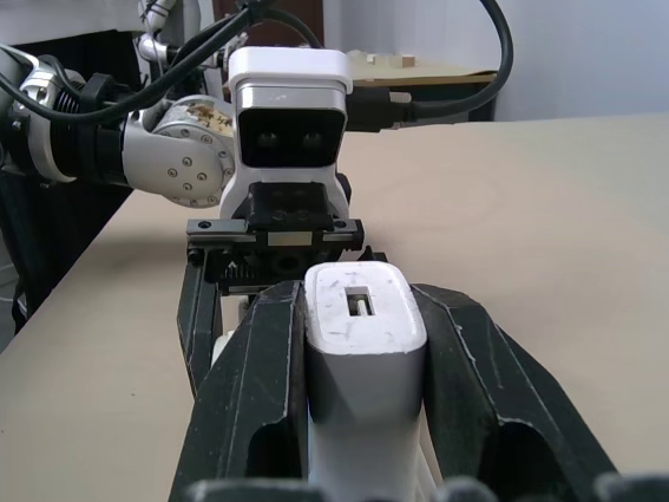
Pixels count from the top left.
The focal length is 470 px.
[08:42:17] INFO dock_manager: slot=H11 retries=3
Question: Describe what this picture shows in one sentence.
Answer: Dark gripper jaws hold a white, rounded block with a small rectangular slot above a beige table, while another robot arm with a camera mounted on it faces the viewer.

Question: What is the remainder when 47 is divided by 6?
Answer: 5

Question: Work out which of the white charger seen at x=362, y=326 and pixel x=391, y=99 is closer to the camera.
Answer: white charger seen at x=362, y=326

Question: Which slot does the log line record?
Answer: H11

